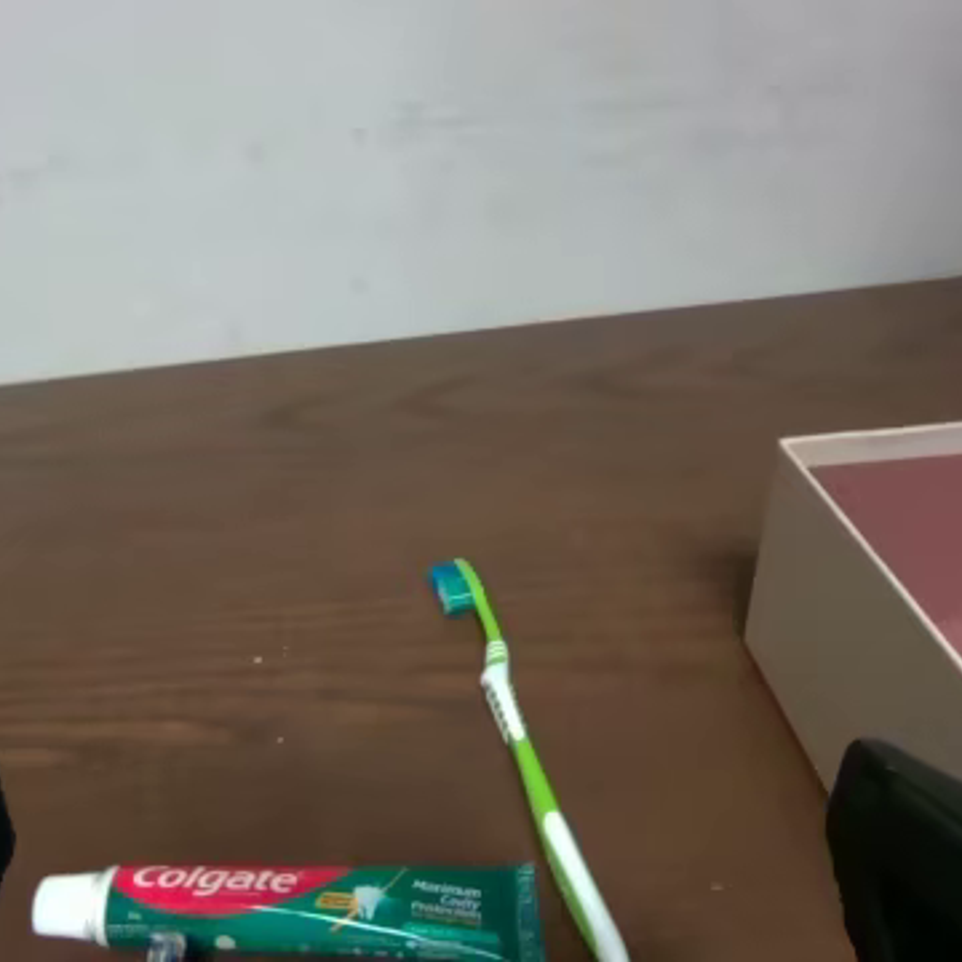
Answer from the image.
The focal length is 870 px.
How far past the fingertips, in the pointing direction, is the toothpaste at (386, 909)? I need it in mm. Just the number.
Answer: 95
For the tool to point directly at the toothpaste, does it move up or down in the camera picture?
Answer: down
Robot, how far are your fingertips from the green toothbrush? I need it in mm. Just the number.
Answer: 282
